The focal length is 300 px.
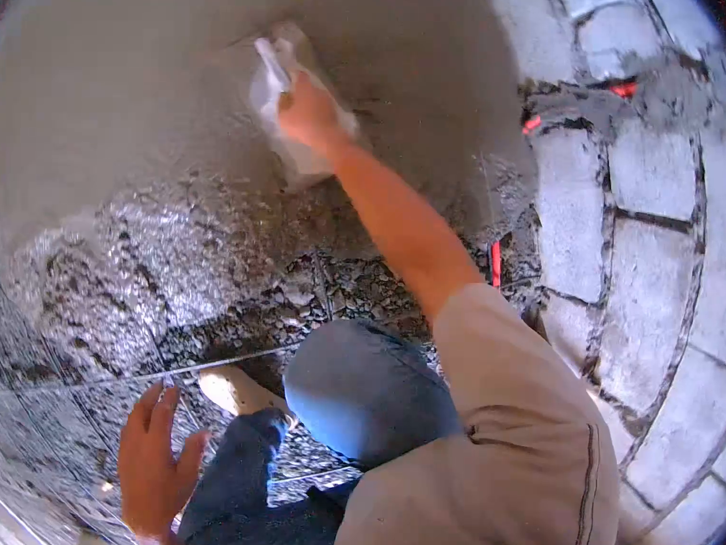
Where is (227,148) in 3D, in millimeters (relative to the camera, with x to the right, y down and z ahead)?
(-218, -207, 414)

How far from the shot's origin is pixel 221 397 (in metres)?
0.561

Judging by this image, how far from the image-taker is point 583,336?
54.7 centimetres

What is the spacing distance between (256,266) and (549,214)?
0.652 m

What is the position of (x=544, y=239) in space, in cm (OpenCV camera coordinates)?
(45.0, -8.5, 62.6)

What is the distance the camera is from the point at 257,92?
0.395 m

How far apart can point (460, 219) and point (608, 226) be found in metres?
0.334

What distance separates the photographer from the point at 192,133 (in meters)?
0.390

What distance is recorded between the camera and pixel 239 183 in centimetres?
44.0

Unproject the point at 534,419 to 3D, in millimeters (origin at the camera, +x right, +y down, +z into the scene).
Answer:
(110, 90, 145)

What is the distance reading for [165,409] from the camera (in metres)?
0.214

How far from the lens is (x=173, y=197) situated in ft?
1.370

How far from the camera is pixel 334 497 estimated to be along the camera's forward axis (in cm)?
36.7

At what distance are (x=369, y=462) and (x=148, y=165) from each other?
1.879ft

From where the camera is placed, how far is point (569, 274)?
56.8 centimetres
